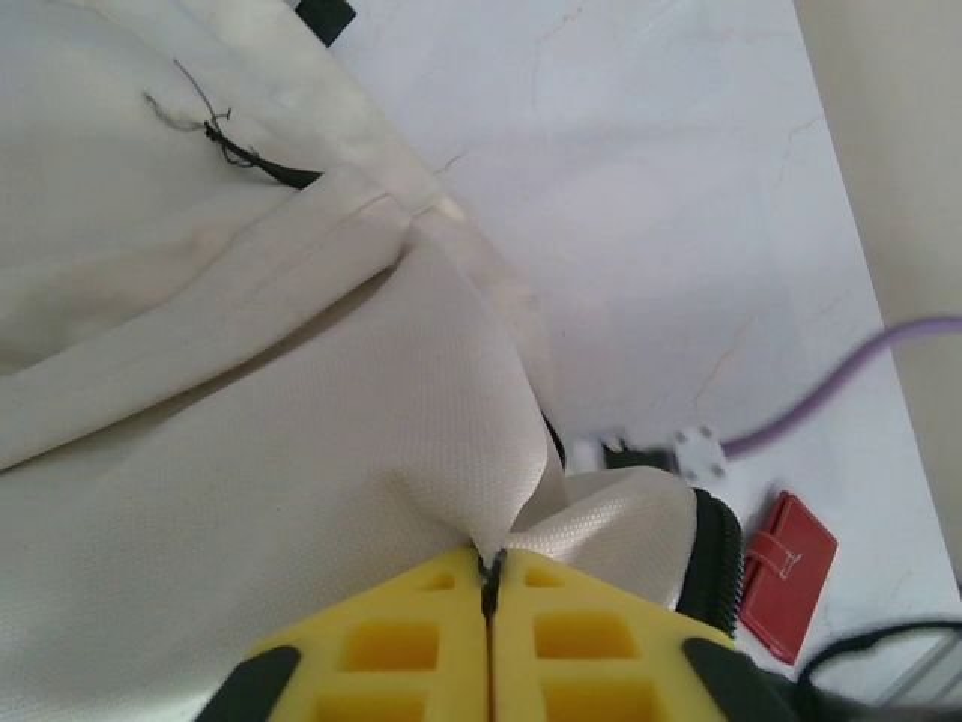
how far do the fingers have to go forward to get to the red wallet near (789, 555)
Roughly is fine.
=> 26 centimetres
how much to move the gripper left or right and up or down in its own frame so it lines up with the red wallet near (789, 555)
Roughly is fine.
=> right: 23 centimetres, down: 25 centimetres
